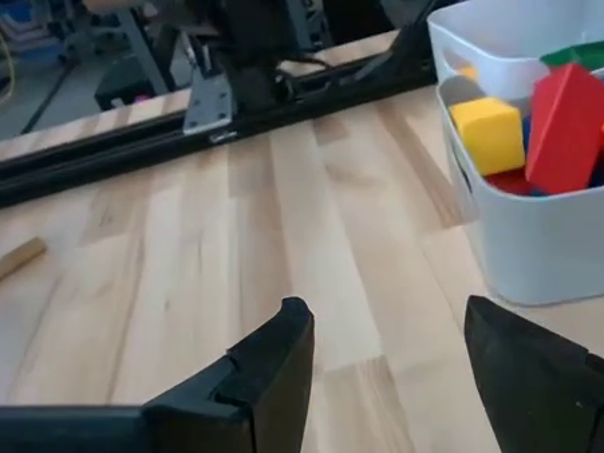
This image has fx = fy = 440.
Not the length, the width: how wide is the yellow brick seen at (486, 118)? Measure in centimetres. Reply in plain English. That'd be about 3.1 centimetres.
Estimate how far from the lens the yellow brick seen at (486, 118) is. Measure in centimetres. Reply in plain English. The camera is 22.3 centimetres from the yellow brick seen at (486, 118).
